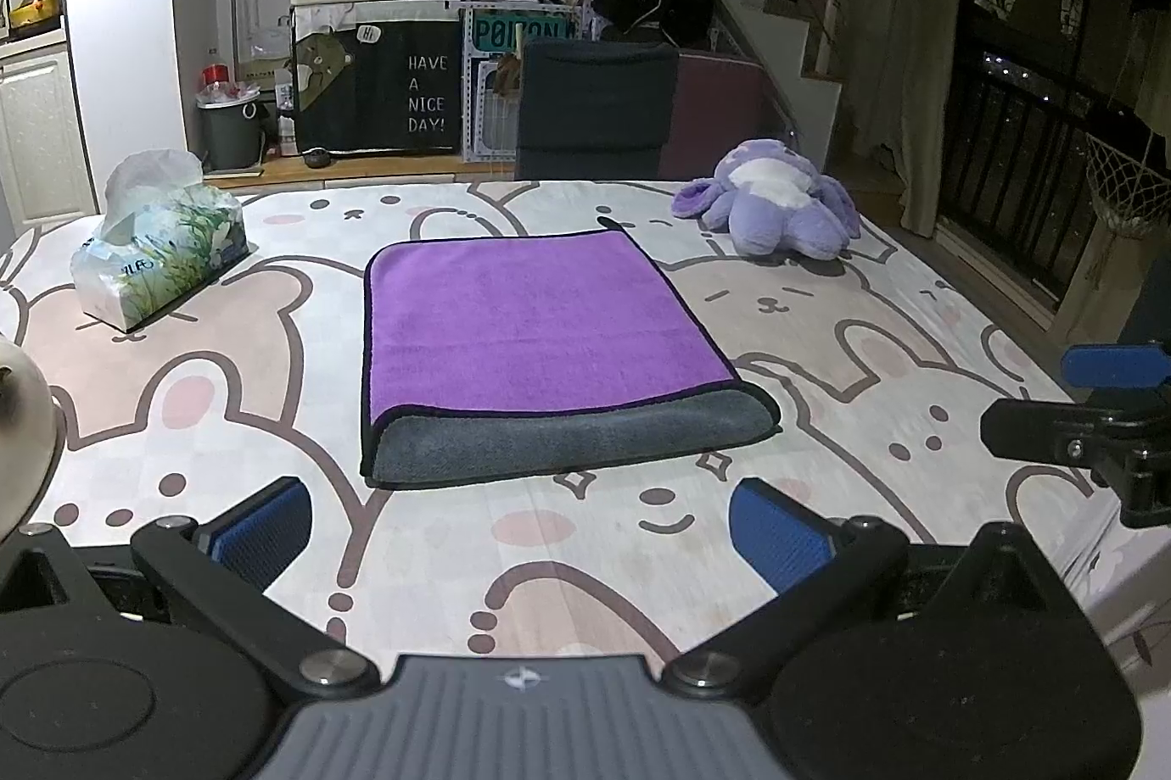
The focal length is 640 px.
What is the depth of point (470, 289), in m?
0.600
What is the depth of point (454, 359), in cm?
51.0
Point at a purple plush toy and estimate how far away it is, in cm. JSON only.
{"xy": [764, 192], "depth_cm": 70.4}
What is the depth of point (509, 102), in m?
2.212
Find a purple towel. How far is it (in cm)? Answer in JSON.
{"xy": [538, 350], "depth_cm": 52.7}
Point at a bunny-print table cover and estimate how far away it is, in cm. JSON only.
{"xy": [882, 369], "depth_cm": 54.0}
